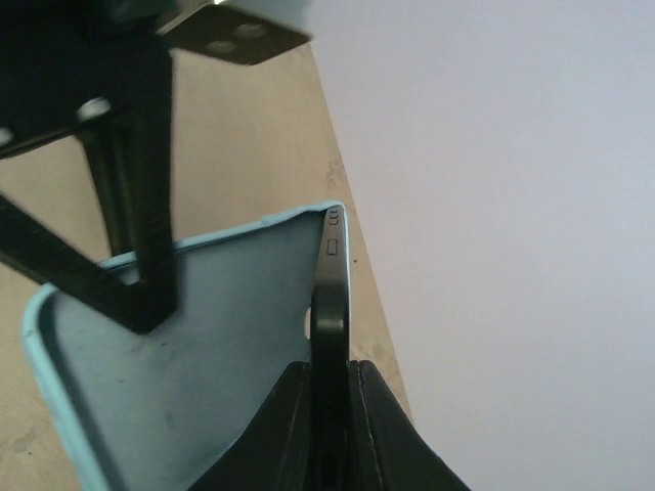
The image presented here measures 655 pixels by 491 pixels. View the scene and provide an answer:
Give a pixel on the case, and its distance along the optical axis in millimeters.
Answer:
(205, 348), 130 millimeters

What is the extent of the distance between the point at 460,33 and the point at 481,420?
1.731ft

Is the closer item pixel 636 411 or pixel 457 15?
pixel 636 411

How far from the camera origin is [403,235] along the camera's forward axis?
23.88 inches

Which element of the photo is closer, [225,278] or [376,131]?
[225,278]

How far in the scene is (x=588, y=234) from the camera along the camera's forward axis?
17.86 inches

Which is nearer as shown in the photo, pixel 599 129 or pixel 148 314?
pixel 148 314

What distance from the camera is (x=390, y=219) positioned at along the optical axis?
2.035 ft

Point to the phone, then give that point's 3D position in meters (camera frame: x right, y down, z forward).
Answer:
[330,297], at (0.000, 0.011, 0.084)

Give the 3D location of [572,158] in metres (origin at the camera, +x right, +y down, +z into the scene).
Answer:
(0.283, -0.099, 0.459)

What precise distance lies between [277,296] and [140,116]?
0.081 metres

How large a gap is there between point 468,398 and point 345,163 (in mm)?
404

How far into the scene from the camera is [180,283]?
0.128m

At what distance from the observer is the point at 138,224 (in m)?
0.112

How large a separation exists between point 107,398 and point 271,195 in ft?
1.383

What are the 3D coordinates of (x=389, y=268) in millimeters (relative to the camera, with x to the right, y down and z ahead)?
(96, 39, 628)

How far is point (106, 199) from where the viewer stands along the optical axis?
126 millimetres

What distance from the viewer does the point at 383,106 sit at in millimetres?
614

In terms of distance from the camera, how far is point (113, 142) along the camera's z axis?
0.385ft
